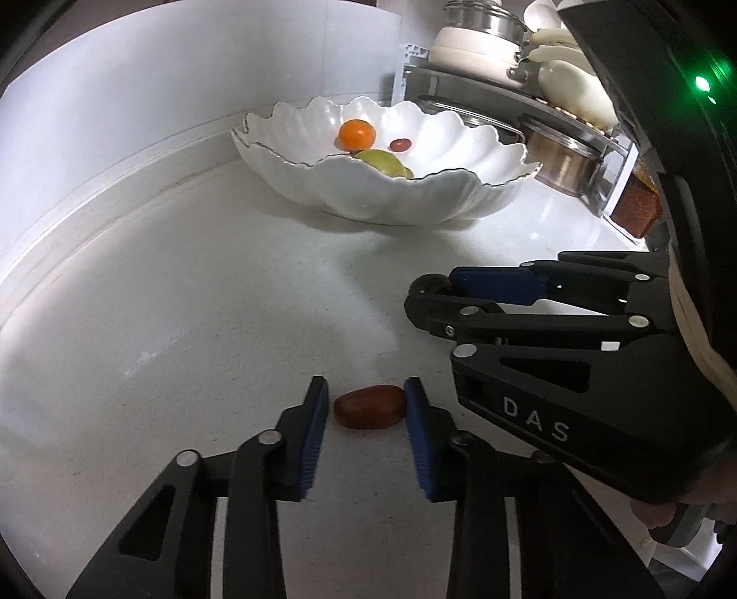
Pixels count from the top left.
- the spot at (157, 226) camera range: 20.8 cm
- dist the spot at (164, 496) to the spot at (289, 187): 18.2 cm
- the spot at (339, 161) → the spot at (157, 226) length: 20.1 cm
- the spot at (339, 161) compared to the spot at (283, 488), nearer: the spot at (283, 488)
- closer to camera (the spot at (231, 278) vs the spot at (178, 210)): the spot at (231, 278)
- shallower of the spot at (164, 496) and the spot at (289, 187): the spot at (164, 496)
